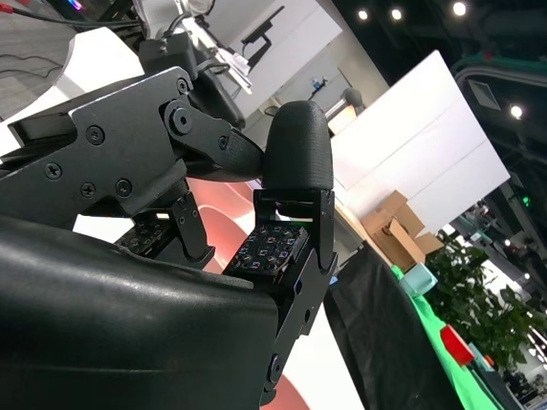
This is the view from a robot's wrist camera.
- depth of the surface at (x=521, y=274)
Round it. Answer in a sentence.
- The distance between the camera and the surface at (x=521, y=274) comes out to 4.8 m.
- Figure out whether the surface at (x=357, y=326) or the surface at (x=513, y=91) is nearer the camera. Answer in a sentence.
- In this photo, of the surface at (x=513, y=91) and the surface at (x=357, y=326), the one closer to the camera is the surface at (x=357, y=326).
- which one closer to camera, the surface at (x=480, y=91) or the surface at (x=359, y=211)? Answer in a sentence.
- In the depth comparison of the surface at (x=480, y=91) and the surface at (x=359, y=211), the closer one is the surface at (x=359, y=211).
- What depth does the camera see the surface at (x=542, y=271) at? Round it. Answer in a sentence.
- The scene depth at the surface at (x=542, y=271) is 4.7 m.
